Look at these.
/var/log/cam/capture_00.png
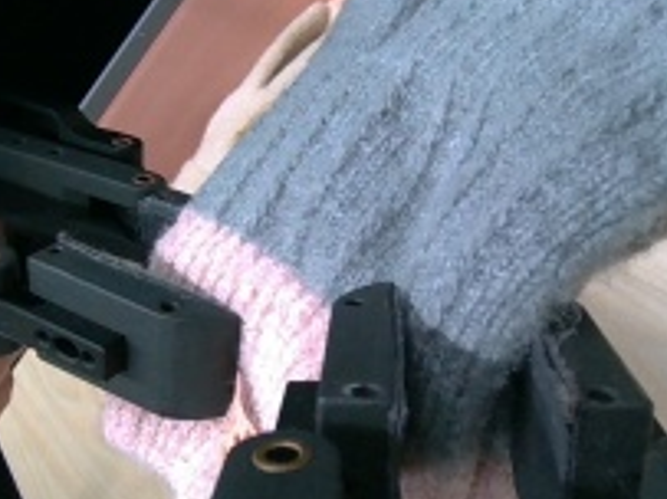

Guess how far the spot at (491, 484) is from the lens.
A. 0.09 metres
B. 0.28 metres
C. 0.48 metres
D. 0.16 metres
A. 0.09 metres
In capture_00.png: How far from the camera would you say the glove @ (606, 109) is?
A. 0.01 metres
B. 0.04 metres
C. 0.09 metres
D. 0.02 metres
C. 0.09 metres
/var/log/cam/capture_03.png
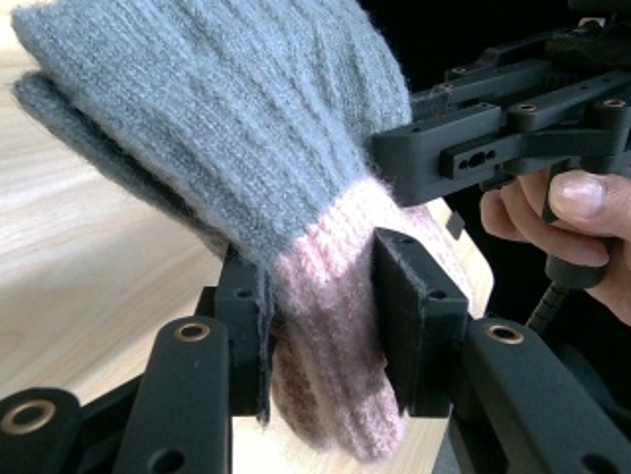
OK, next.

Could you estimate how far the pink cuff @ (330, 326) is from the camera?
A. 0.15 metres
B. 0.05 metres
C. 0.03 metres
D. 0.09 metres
D. 0.09 metres
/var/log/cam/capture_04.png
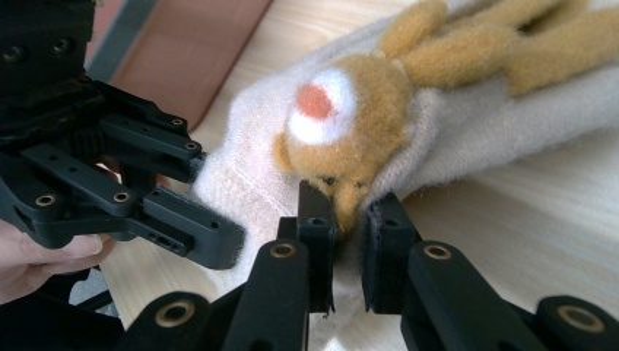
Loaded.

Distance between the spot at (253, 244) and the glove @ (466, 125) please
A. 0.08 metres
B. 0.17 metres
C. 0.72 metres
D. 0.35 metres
A. 0.08 metres
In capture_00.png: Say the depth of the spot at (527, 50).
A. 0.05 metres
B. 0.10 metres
B. 0.10 metres
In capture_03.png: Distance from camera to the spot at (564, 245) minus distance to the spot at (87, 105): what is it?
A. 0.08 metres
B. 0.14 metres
B. 0.14 metres
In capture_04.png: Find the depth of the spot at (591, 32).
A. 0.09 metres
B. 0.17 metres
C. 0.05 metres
A. 0.09 metres
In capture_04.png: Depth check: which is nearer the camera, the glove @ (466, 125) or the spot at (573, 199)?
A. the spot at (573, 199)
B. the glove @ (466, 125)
B. the glove @ (466, 125)
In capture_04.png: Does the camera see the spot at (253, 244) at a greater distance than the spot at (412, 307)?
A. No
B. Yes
B. Yes
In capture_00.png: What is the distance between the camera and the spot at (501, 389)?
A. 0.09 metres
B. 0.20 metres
A. 0.09 metres
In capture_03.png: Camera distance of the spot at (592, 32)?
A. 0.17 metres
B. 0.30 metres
A. 0.17 metres
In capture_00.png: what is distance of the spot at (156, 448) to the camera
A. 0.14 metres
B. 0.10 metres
A. 0.14 metres
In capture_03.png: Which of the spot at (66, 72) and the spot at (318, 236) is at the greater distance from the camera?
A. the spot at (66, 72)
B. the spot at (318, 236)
B. the spot at (318, 236)
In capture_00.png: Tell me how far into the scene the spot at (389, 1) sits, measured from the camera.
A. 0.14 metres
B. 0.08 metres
A. 0.14 metres
